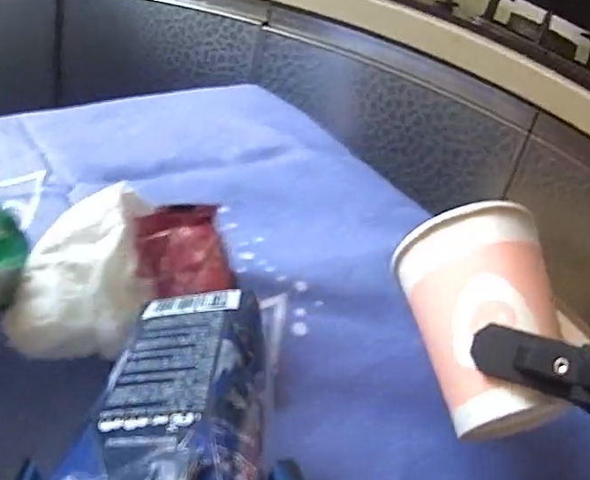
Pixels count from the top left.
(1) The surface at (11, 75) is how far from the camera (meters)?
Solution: About 0.797 meters.
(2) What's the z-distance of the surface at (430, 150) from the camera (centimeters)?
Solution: It's 70.6 centimeters away.
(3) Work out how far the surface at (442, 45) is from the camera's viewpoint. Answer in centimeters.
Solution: Its depth is about 62.4 centimeters.
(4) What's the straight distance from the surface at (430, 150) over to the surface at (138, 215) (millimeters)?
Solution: That's roughly 548 millimeters.
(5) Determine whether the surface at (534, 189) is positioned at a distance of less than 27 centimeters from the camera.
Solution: No.
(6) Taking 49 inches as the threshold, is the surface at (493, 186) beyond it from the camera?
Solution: No.
